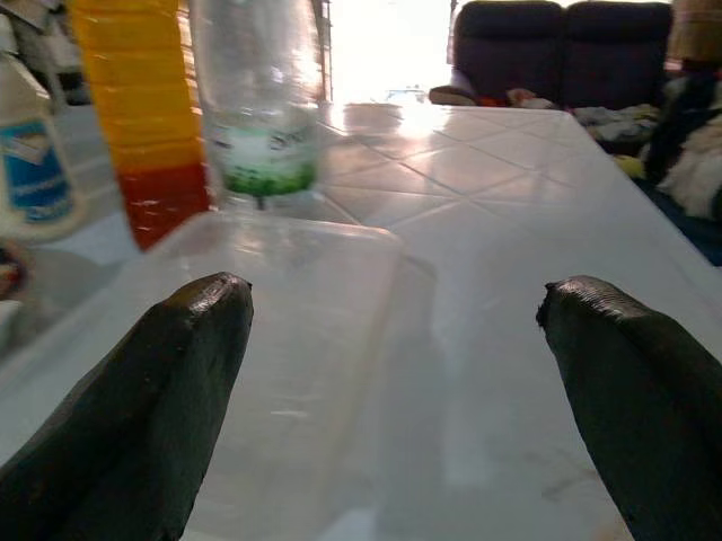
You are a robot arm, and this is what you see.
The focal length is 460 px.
### Depth check: is pixel column 653, row 321 in front of pixel column 244, row 153 from the camera's point of view? Yes or no?
Yes.

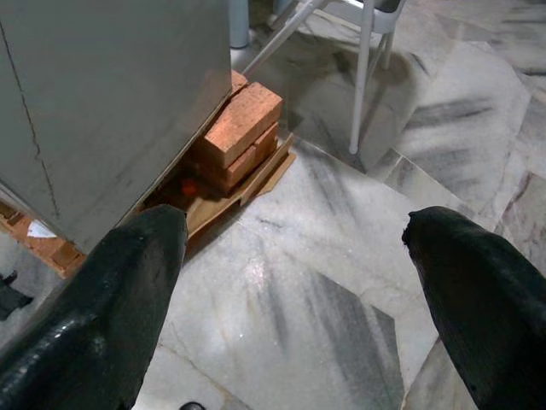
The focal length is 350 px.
### Depth check: is pixel column 496, row 52 in front of the marble floor @ column 323, row 282 from the camera's point of view? Yes or no?
No.

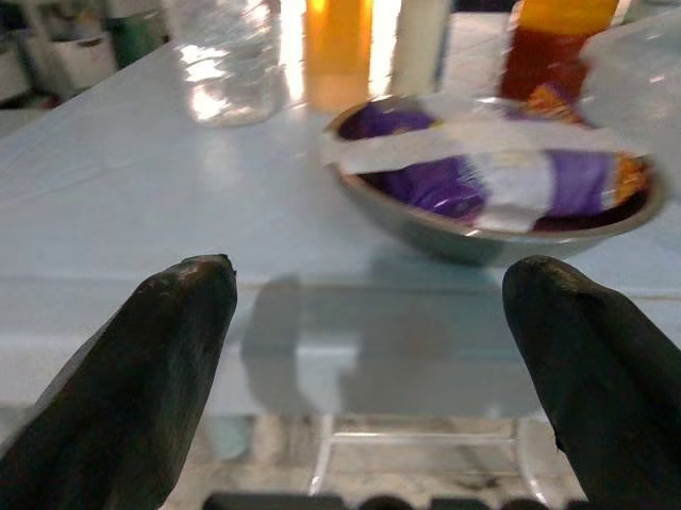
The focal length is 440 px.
### Depth check: is pixel column 615, row 470 in front of the bowl @ column 468, row 247 from the camera's point of view? Yes or no?
Yes.

